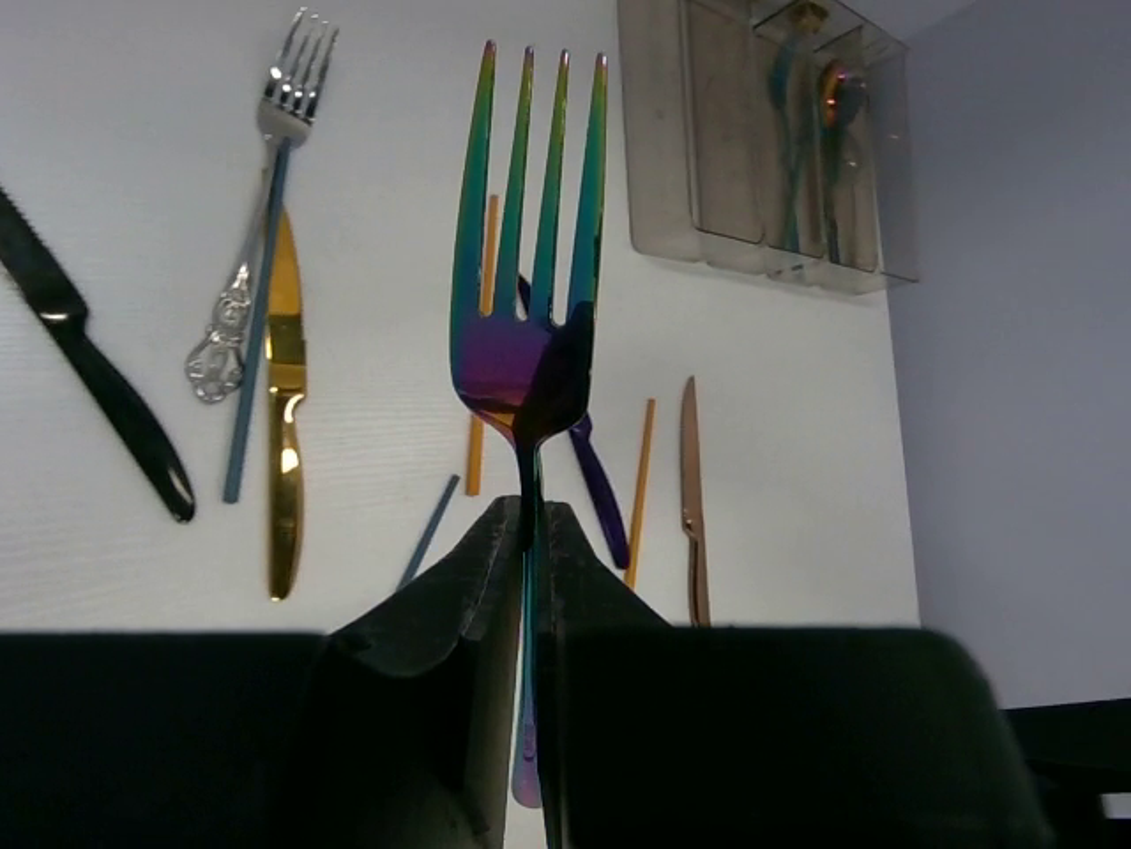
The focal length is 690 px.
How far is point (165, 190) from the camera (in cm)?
32.2
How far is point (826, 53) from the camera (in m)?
0.643
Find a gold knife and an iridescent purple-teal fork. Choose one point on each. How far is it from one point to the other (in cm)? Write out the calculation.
Gold knife: pixel (285, 299), depth ≈ 35.1 cm
Iridescent purple-teal fork: pixel (520, 370), depth ≈ 11.7 cm
Gap in the image plane ≈ 14.5 cm
Depth gap = 35.1 - 11.7 = 23.4 cm
Total distance = sqrt(gap in the image plane^2 + depth gap^2) = sqrt(14.5^2 + 23.4^2) = 27.5 cm
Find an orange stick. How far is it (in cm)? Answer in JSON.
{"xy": [472, 437], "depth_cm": 41.3}
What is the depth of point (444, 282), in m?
0.410
